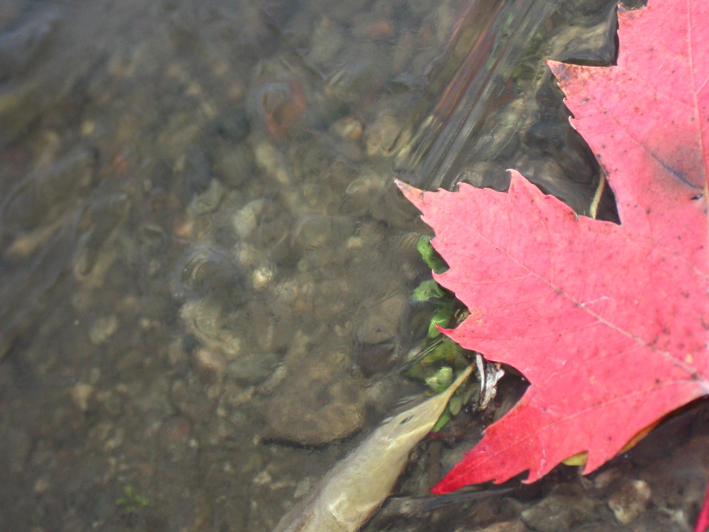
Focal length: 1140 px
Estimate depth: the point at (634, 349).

Roughly 0.149 m

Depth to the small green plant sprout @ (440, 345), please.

Roughly 0.171 m

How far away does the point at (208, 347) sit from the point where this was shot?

Roughly 0.188 m

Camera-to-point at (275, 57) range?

Roughly 0.204 m

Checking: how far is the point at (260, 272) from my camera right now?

Roughly 0.189 m

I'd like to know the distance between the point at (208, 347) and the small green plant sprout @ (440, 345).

Roughly 0.040 m

